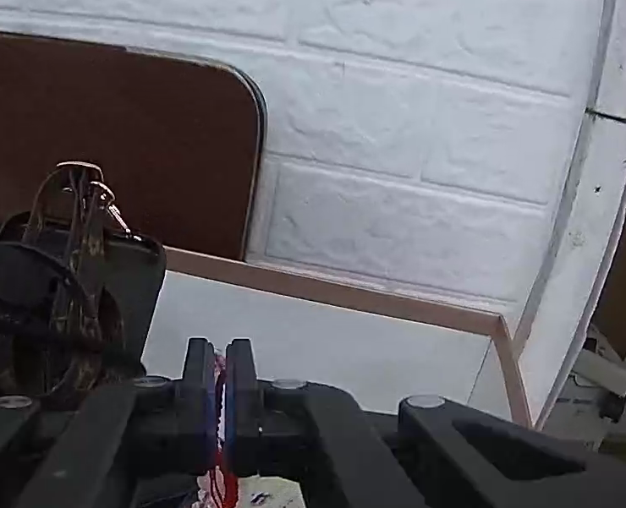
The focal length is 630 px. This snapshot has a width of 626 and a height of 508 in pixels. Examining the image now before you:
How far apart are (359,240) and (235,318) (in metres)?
0.10

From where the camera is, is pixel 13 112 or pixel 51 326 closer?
pixel 51 326

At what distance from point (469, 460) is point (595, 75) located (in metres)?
0.32

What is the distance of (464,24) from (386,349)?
0.18 meters

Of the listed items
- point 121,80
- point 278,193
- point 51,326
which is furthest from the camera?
point 278,193

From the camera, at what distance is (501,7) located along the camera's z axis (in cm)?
32.6

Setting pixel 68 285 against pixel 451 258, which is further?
pixel 451 258

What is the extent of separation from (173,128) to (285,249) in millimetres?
108

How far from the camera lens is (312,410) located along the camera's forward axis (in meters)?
0.09

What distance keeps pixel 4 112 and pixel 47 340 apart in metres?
0.19

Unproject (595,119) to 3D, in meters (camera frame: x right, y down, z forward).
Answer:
(0.166, -0.075, 0.337)

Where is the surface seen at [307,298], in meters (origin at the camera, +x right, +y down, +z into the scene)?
(-0.003, 0.023, 0.322)

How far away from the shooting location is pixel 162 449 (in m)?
0.09

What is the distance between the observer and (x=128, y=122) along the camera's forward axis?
0.32m

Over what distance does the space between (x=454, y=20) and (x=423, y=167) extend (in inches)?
3.42

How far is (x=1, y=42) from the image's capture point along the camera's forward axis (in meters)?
0.31

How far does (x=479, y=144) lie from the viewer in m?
0.36

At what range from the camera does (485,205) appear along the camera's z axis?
36.9cm

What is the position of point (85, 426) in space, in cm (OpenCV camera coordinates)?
(-3.1, 2.4, 8.2)

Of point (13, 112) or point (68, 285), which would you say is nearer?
point (68, 285)

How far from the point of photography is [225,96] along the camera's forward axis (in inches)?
12.25

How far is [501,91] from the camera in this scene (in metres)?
0.34

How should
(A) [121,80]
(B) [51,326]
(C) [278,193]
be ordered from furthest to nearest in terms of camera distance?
1. (C) [278,193]
2. (A) [121,80]
3. (B) [51,326]
